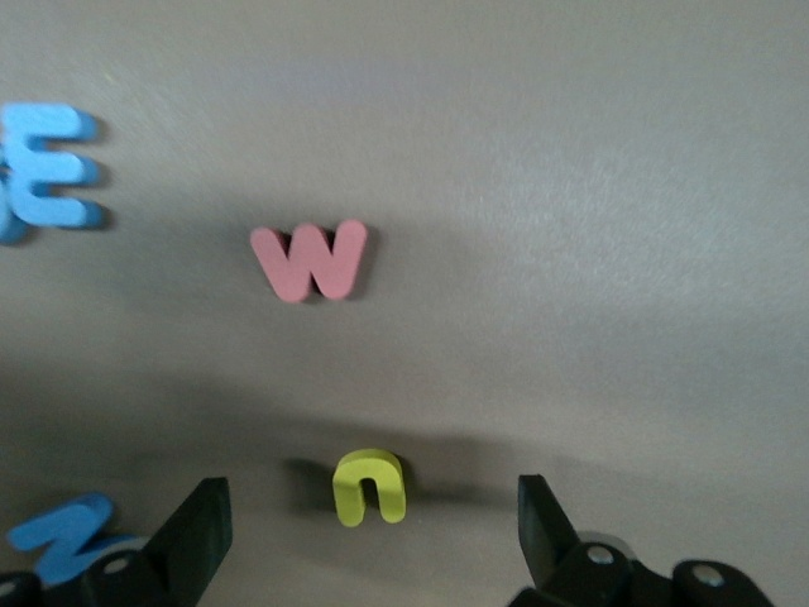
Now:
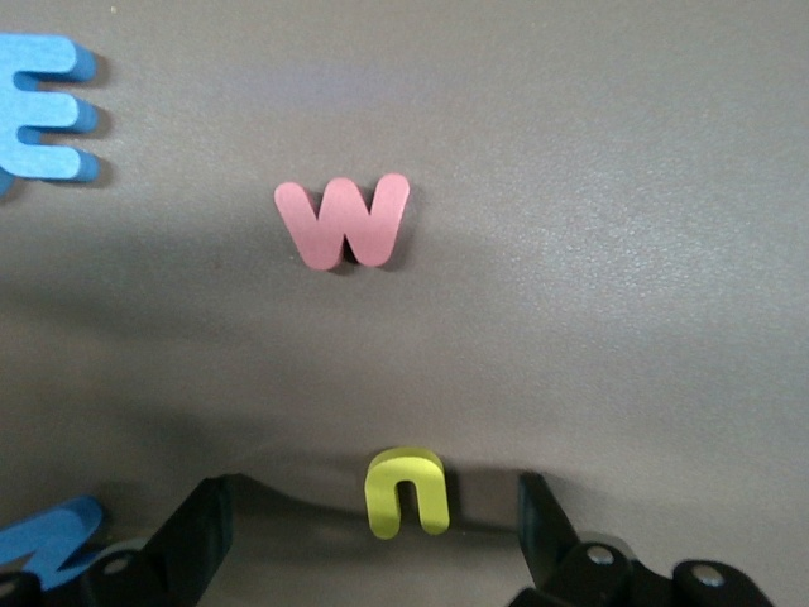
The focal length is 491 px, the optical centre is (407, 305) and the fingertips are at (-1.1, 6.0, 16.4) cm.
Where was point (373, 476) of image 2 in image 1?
[339, 474]
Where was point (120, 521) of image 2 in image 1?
[128, 512]
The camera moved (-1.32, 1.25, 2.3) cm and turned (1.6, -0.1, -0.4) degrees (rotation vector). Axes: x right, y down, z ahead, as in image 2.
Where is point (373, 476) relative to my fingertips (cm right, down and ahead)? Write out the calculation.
Same point in image 1: (339, 474)
Lens distortion: small
Without the rotation = (339, 474) rotated by (-1.6, 0.1, 0.4) degrees = (338, 489)
Shift in x = 338 − 373 = -35 px
Pixels from centre = 338 − 407 = -69 px
Depth = (focal length × move right − pixels from centre × move ahead) ÷ shift = (491 × (-1.32) − (-69) × 2.3) ÷ (-35) = (-648.12 − (-158.7)) ÷ (-35) = -489.42 ÷ (-35) = 14.0 cm
Right of the camera = (x − centre x) × depth ÷ focal length = (373 − 407) × 14.0 ÷ 491 = -1.0 cm
Down from the camera = (y − centre y) × depth ÷ focal length = (476 − 305) × 14.0 ÷ 491 = 4.9 cm
From the fingertips = (right, down, depth) − fingertips = (-1.0, 4.9, 14.0) − (-1.1, 6.0, 16.4) = (0.1, -1.1, -2.4) cm
Between the fingers? maybe
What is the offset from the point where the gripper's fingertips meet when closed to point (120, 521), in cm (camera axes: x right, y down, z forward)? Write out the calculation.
Same point in image 1: (128, 512)
Lens distortion: small
Without the rotation = (128, 512) rotated by (-1.6, 0.1, 0.4) degrees = (124, 526)
Shift in y = 526 − 521 = 5 px, too small to triangulate
Depth ≈ 14.9 cm
Right of the camera ≈ -8.8 cm
Down from the camera ≈ 6.7 cm
From the fingertips = (right, down, depth) − fingertips = (-8.8, 6.7, 14.9) − (-1.1, 6.0, 16.4) = (-7.7, 0.7, -1.5) cm
Between the fingers? no
